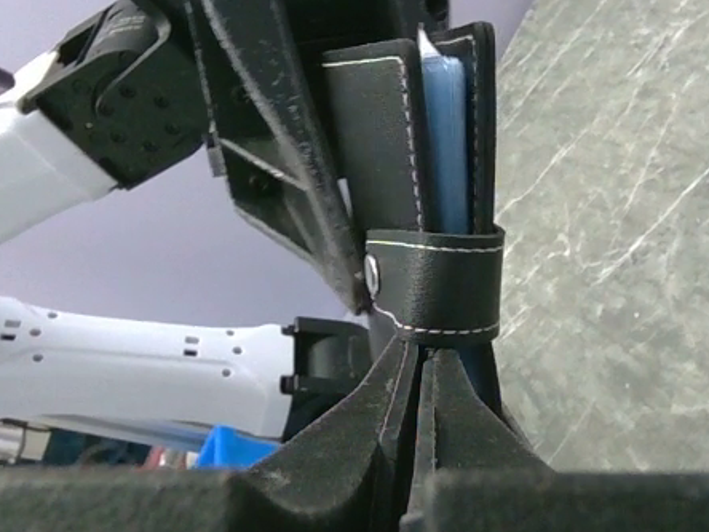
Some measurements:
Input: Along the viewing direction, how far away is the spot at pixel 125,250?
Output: 740 mm
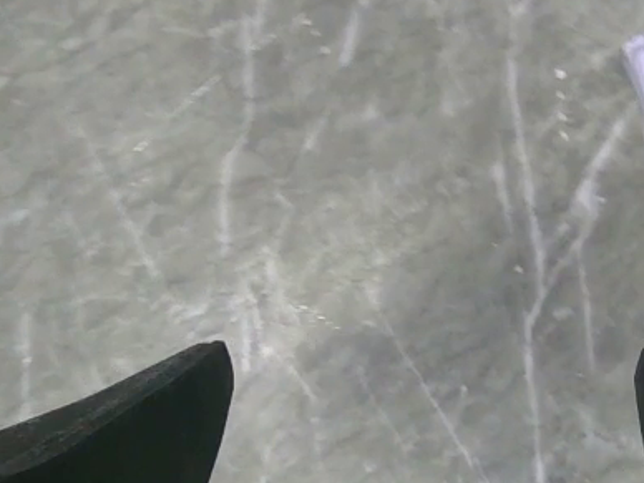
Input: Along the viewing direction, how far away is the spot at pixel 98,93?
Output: 358 mm
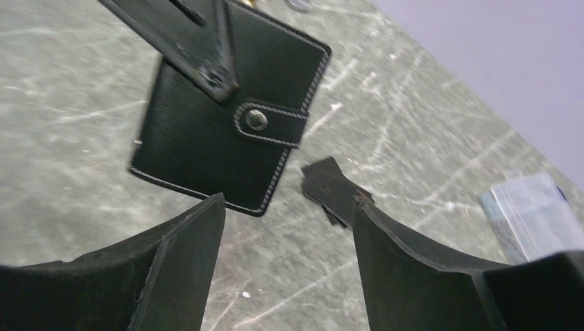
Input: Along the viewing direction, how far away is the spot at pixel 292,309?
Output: 326 mm
